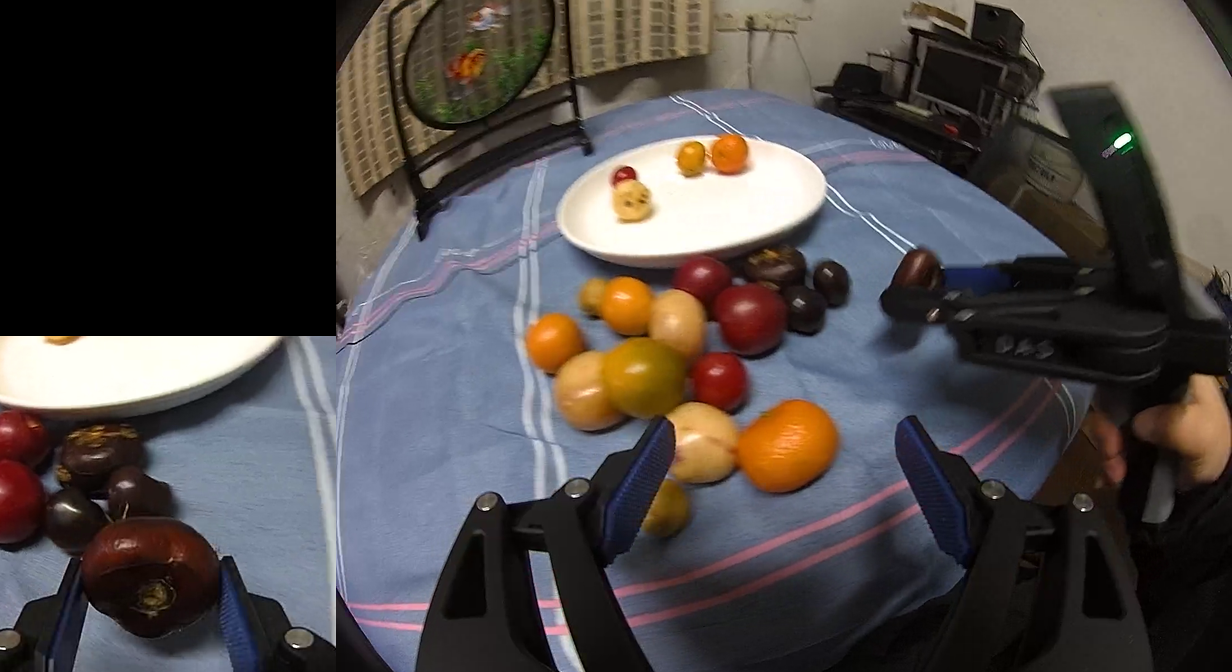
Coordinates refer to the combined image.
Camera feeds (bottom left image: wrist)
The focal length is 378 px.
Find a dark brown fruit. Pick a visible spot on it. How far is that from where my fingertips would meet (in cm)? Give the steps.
Where the fingertips would meet: pixel (157, 576), depth ≈ 12.9 cm
Dark brown fruit: pixel (150, 571), depth ≈ 9.7 cm
Forward = object depth - fingertip depth = 9.7 - 12.9 = -3.2 cm
Right of the fingertips ≈ -0.2 cm
Down from the fingertips ≈ -1.0 cm
Distance = √(forward² + right² + down²) = √((-3.2)² + (-0.2)² + (-1.0)²) = 3.4 cm
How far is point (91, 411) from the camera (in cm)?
19.5
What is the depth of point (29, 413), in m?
0.205
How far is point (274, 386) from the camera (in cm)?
22.8
